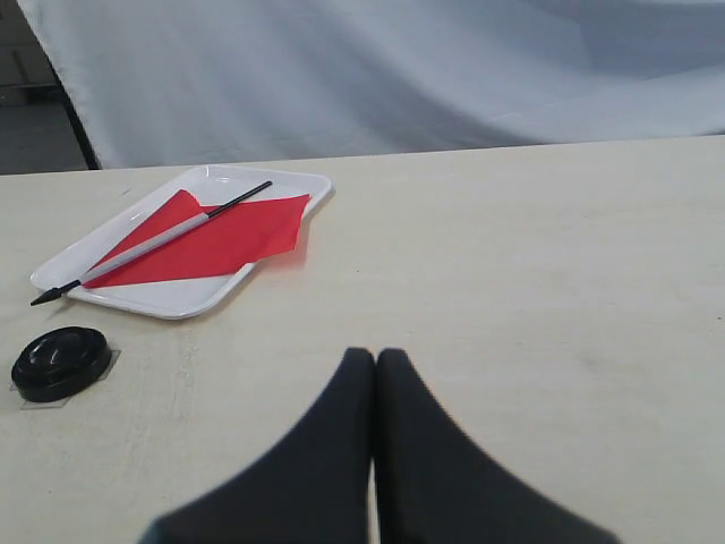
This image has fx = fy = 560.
**how far away is the point at (667, 67) from the camera in this shot
(in mm) Leave out the unit.**
1112

**For the log: distance between the point at (303, 289) and the point at (667, 67) (mm)? Leave out the unit.**
993

**What's the distance from my viewpoint to the point at (129, 219) (mm)? Leave out the unit.**
611

**is the point at (359, 36) more distant from the lens than the point at (303, 289)
True or false?**
True

**How far is the point at (691, 39) from where the picture was taken (mm)? Leave out the unit.**
1078

**Depth of the point at (287, 393) from the viewer (mm)? Leave out the unit.**
377

**How far does the point at (54, 65) lie from the point of view of this shot (mm)? Leave out the unit.**
1322

